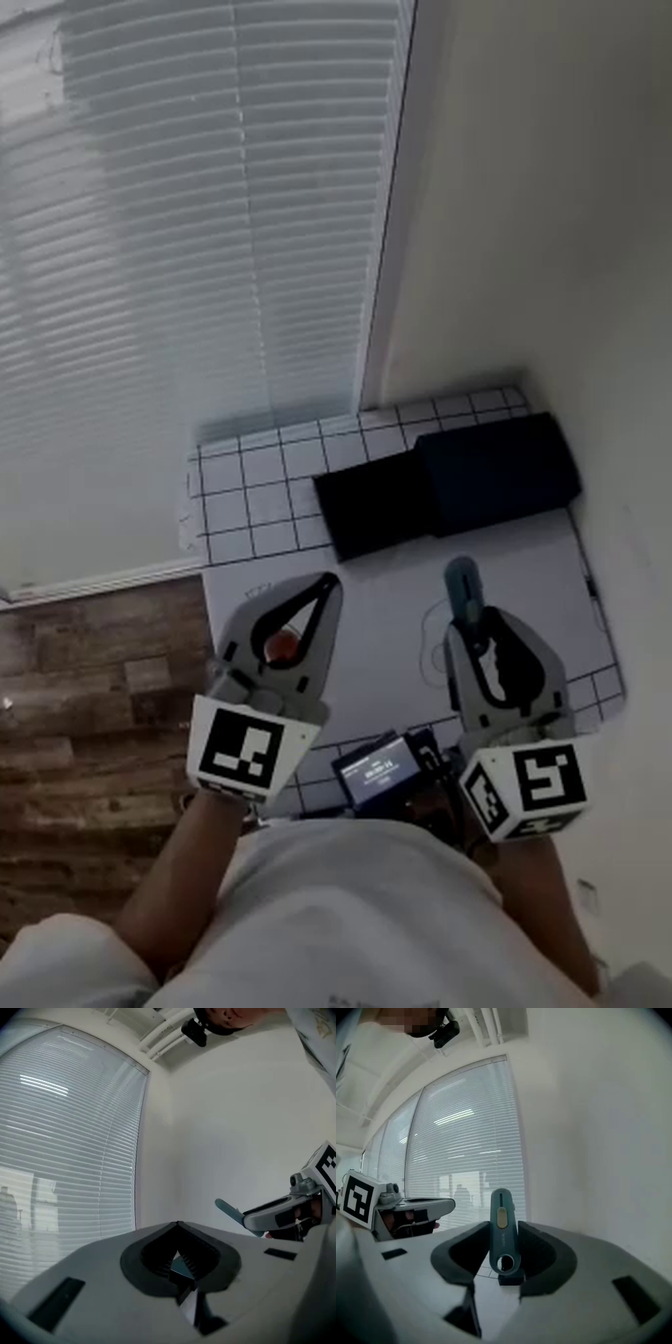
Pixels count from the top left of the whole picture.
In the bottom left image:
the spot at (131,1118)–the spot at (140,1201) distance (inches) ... 18.6
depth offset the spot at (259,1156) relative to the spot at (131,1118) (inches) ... -6.5
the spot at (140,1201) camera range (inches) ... 18.0
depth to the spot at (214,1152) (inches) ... 20.4
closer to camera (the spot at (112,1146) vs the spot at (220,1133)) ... spot at (112,1146)
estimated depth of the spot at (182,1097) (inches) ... 30.4
